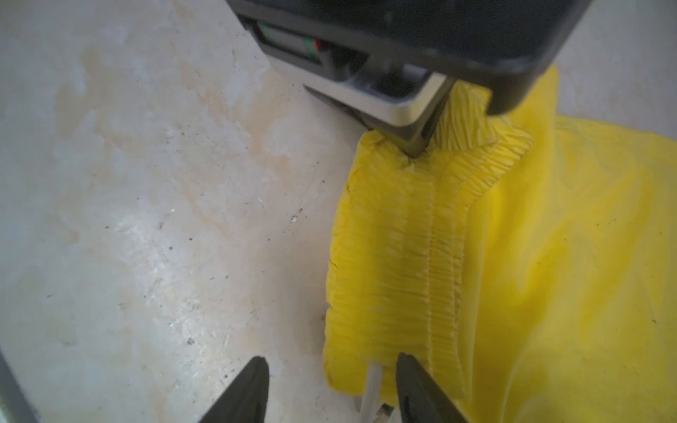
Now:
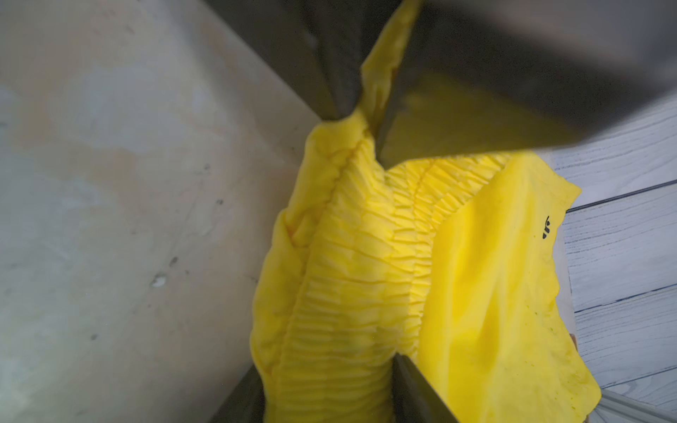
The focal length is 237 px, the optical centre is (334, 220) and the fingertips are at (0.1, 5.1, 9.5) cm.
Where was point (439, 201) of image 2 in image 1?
[463, 182]
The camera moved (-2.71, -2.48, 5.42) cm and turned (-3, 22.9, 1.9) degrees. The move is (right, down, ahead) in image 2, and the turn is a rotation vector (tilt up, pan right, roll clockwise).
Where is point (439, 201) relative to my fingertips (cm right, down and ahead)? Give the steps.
In image 1: (463, 182)
Lens distortion: small
Without the rotation = (463, 182) rotated by (3, -22.9, -1.9) degrees = (357, 172)
Shift in x = 357 - 439 = -82 px
Pixels from centre = 357 - 334 = 23 px
Depth = (focal length * move right - pixels from centre * move ahead) / shift = (237 * (-2.71) - 23 * 5.42) / (-82) = (-642.27 - 124.66) / (-82) = -766.93 / (-82) = 9.4 cm
Right of the camera = (x - centre x) * depth / focal length = (439 - 334) * 9.4 / 237 = 4.2 cm
Down from the camera = (y - centre y) * depth / focal length = (201 - 220) * 9.4 / 237 = -0.8 cm
From the fingertips = (right, down, depth) - fingertips = (4.2, -0.8, 9.4) - (0.1, 5.1, 9.5) = (4.1, -5.9, -0.1) cm
Between the fingers? no
